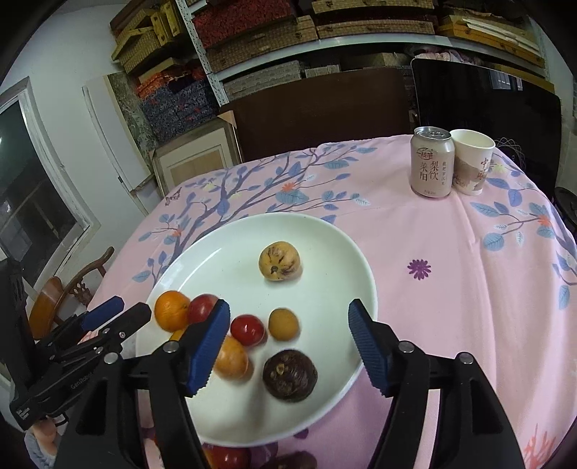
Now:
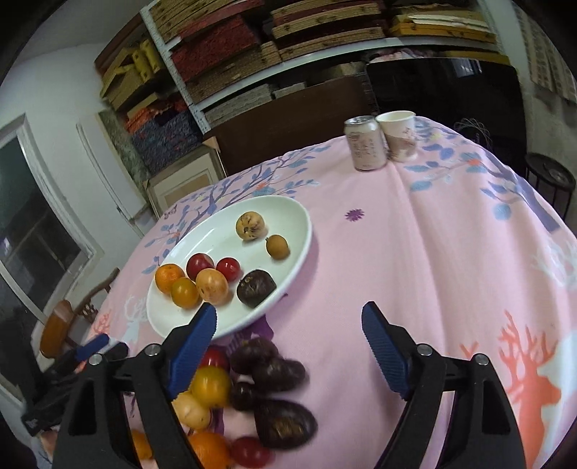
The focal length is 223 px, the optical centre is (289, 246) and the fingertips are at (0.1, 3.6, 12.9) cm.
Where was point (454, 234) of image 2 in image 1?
[524, 326]
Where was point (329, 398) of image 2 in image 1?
out of view
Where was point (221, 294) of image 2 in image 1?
[239, 375]
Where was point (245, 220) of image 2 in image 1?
[275, 257]
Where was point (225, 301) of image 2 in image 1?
[243, 381]
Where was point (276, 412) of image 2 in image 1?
out of view
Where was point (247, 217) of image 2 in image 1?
[278, 252]
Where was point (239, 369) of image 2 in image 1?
out of view
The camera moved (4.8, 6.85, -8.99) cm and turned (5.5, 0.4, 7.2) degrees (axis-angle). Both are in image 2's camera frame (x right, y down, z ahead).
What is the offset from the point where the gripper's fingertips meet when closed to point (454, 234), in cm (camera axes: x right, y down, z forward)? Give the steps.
Match in image 1: (524, 326)
Lens distortion: too large to triangulate
Estimated depth ≈ 19.0 cm
Right of the camera ≈ 17.5 cm
Down from the camera ≈ -1.3 cm
Offset = (right, down, depth) − fingertips = (17.5, -1.3, 19.0) − (0.1, 3.6, 12.9) = (17.4, -4.9, 6.1) cm
Is that point where the fingertips would close? no
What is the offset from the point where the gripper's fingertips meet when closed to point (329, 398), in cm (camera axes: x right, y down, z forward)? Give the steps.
Match in image 1: out of view, so can't triangulate
Estimated depth ≈ 14.0 cm
Right of the camera ≈ 3.0 cm
Down from the camera ≈ 11.7 cm
Offset = (right, down, depth) − fingertips = (3.0, 11.7, 14.0) − (0.1, 3.6, 12.9) = (2.9, 8.1, 1.1) cm
Is that point where the fingertips would close? no
